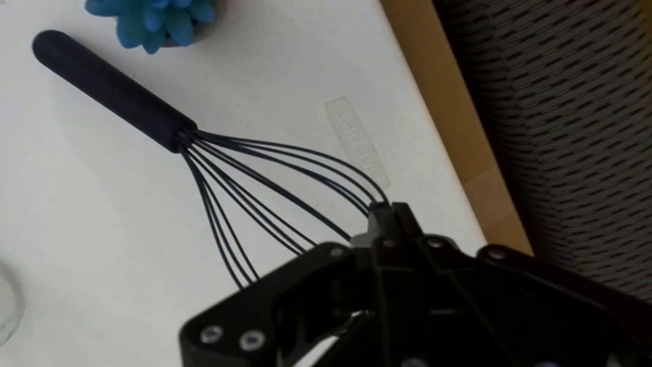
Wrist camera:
I need to know which is larger in reality, the handle or the rectangular label.
the handle
Give me the width of the handle, please.
2.4 cm
Set the gripper width for the rectangular label: how wide is it?
1.9 cm
Checking: how far is the handle near (69, 59) from the rectangular label near (347, 125)?
18.1 cm
